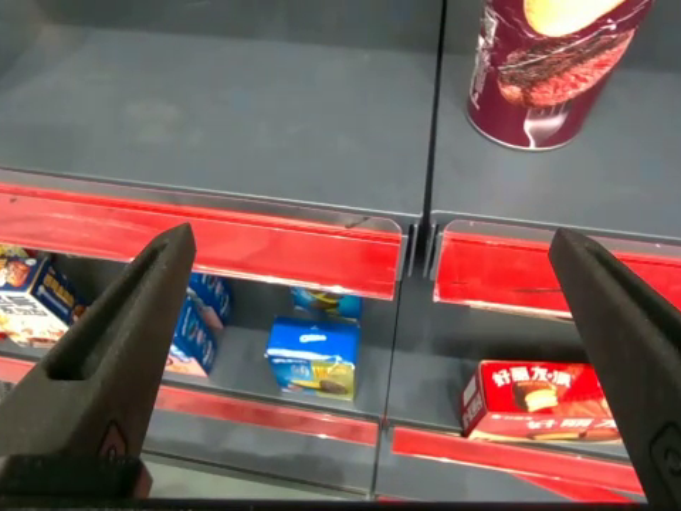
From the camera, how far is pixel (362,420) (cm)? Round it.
61
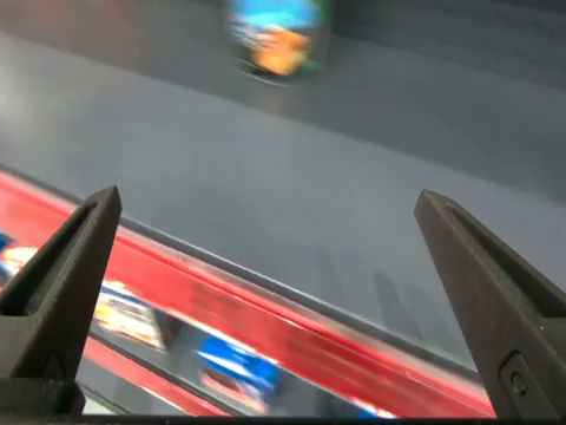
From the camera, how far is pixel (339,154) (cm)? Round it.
32
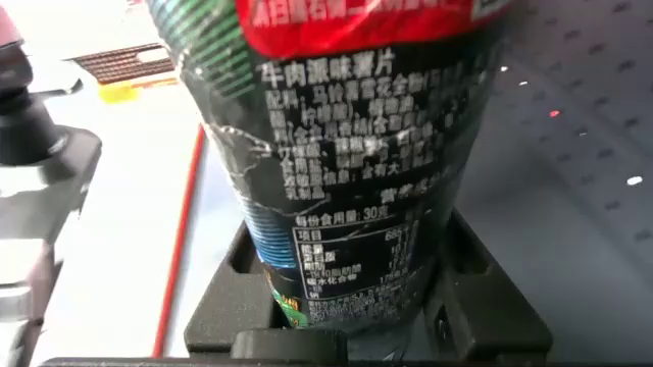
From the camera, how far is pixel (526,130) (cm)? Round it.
31
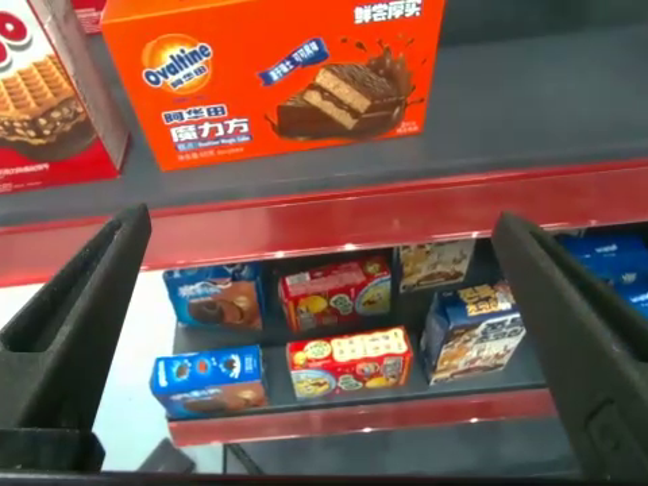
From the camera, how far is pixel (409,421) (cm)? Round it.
52
